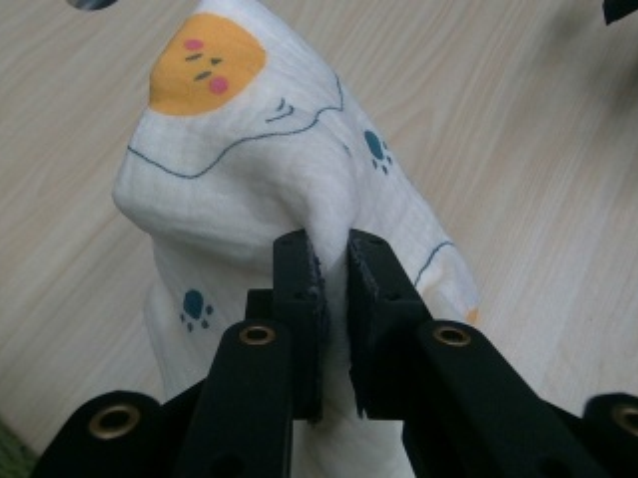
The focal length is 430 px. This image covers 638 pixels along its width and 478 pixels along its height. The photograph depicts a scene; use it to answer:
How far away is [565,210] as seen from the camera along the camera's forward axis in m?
0.283

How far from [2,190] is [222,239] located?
0.769ft

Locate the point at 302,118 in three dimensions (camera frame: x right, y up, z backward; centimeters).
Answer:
(-0.4, 3.0, -10.8)

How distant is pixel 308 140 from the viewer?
4.08 inches

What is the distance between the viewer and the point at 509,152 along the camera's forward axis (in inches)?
11.71

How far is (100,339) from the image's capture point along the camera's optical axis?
9.27 inches

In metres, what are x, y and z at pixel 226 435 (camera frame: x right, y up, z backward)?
(-0.011, -0.024, -0.052)

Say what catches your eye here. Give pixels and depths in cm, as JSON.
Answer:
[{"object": "cloth", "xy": [256, 150], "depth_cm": 10.6}]

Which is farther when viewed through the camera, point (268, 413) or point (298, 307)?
point (298, 307)

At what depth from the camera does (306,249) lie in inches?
3.70

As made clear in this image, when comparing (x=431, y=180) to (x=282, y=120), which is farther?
(x=431, y=180)

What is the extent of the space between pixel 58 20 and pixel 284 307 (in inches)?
14.22

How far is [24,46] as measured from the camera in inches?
12.17

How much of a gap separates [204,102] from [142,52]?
24.2cm

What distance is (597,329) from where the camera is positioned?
25.6 cm

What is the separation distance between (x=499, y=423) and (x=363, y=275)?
0.037 meters

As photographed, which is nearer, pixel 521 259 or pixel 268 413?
pixel 268 413

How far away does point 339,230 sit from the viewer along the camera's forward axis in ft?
0.325
